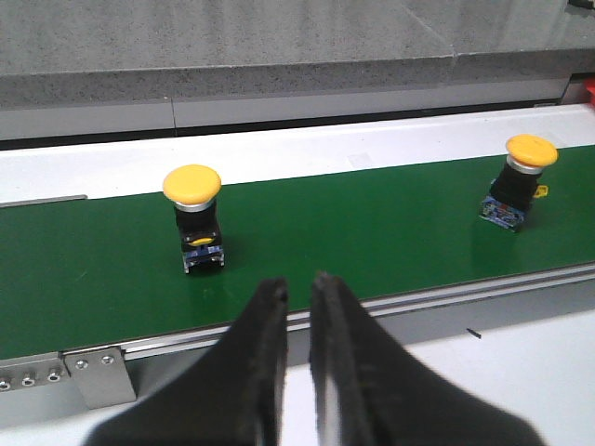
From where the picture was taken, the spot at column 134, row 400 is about 0.34 m away.
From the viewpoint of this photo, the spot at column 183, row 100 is 0.57 m away.
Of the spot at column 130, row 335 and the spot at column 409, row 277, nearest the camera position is the spot at column 130, row 335.
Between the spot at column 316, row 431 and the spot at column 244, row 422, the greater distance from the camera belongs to the spot at column 316, row 431.
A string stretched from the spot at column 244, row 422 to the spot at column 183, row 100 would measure 0.55 m.
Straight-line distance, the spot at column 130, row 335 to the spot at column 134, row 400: 0.07 m.
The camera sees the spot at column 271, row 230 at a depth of 0.38 m.
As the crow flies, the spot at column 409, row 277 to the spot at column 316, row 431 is 0.13 m.
